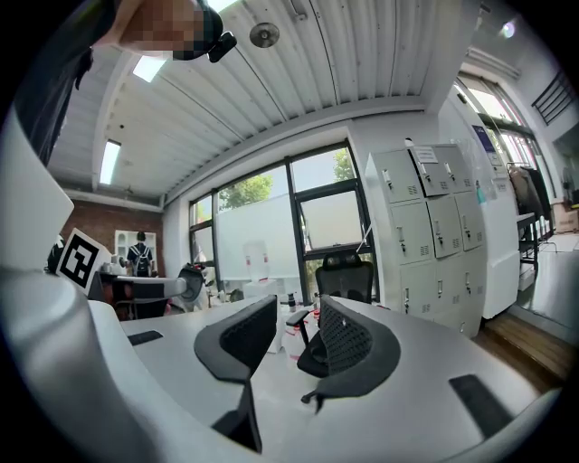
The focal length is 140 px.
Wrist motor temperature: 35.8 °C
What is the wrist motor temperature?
The wrist motor temperature is 35.8 °C.
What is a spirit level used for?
It is used to check whether a surface is perfectly horizontal or vertical.
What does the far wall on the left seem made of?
Reddish-brown brick
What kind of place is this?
An office or workshop room
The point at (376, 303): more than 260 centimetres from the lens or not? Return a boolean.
False
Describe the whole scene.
A wide-angle view looks over a pale tabletop, with two dark textured gripper fingers in front. Behind it are a black chair, large dark-framed windows and a bank of light grey lockers. A person stands in the background on the left, under a white ridged ceiling.
